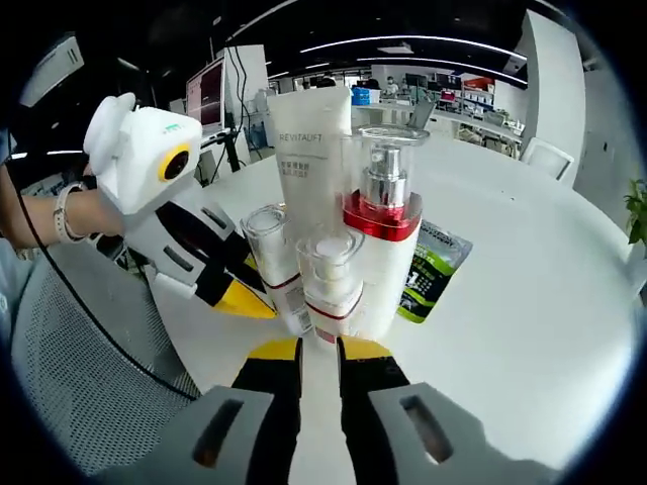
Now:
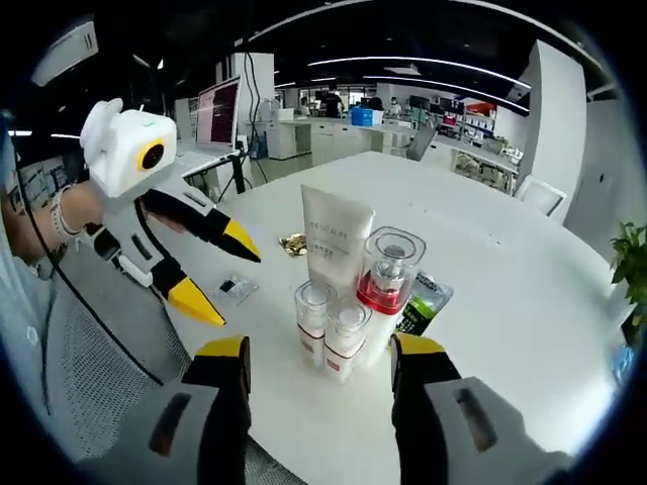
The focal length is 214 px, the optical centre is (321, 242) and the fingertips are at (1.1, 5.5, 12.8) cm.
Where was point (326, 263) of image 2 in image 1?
[302, 183]
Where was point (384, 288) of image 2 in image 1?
[382, 200]
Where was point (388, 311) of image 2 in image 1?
[392, 234]
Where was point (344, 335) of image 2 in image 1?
[329, 279]
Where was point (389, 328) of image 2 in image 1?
[399, 269]
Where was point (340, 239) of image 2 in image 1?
[314, 143]
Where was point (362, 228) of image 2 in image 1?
[339, 119]
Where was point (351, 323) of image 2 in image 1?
[335, 254]
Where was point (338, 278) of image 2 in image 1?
[318, 201]
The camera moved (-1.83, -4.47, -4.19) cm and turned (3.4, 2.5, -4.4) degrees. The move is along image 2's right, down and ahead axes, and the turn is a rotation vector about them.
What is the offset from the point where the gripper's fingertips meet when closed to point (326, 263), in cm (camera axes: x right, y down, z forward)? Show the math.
Same point in image 1: (302, 183)
Lens distortion: small
With the camera's turn undone = (302, 183) rotated by (-3.4, -2.5, 4.4) degrees = (297, 195)
Shift in y = 195 - 263 = -68 px
Pixels from centre = 195 - 242 = -47 px
Depth = (focal length * move down - pixels from centre * move ahead) / shift = (214 * (-4.47) - (-47) * (-4.19)) / (-68) = (-956.58 - 196.93) / (-68) = -1153.51 / (-68) = 17.0 cm
Right of the camera = (x - centre x) * depth / focal length = (326 - 321) * 17.0 / 214 = 0.4 cm
Down from the camera = (y - centre y) * depth / focal length = (263 - 242) * 17.0 / 214 = 1.7 cm
From the fingertips = (right, down, depth) - fingertips = (0.4, 1.7, 17.0) - (1.1, 5.5, 12.8) = (-0.7, -3.8, 4.2) cm
Between the fingers? no
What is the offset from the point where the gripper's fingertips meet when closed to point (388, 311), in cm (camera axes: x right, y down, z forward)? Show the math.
Same point in image 1: (392, 234)
Lens distortion: too large to triangulate
Depth ~ 14.1 cm
Right of the camera ~ 4.8 cm
Down from the camera ~ 4.9 cm
From the fingertips = (right, down, depth) - fingertips = (4.8, 4.9, 14.1) - (1.1, 5.5, 12.8) = (3.7, -0.6, 1.3) cm
Between the fingers? maybe
